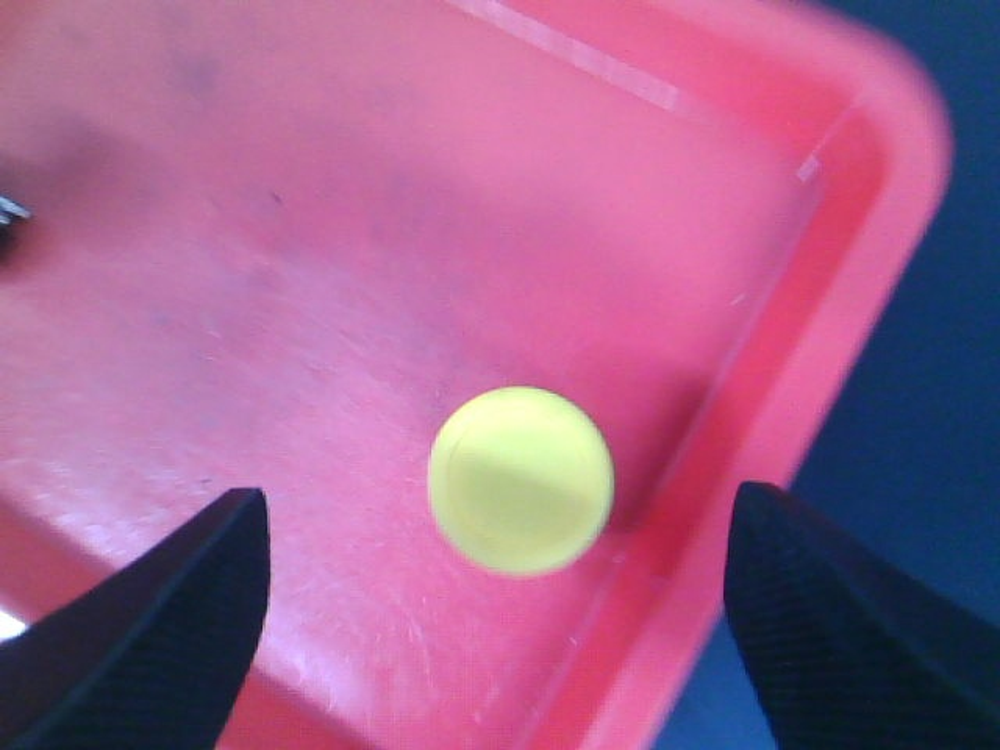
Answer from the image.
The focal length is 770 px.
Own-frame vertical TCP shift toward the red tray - up
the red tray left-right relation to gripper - left
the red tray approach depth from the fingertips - 6 in
